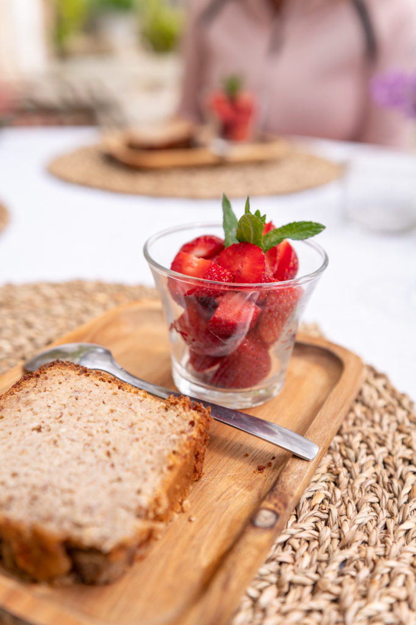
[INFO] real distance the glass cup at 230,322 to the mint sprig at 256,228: 4.9 centimeters
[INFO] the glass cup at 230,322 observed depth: 40.9 centimeters
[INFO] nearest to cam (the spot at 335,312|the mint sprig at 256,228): the mint sprig at 256,228
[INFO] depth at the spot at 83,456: 36.4 centimeters
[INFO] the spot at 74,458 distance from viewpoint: 36.4 centimeters
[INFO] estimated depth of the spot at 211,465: 39.6 centimeters
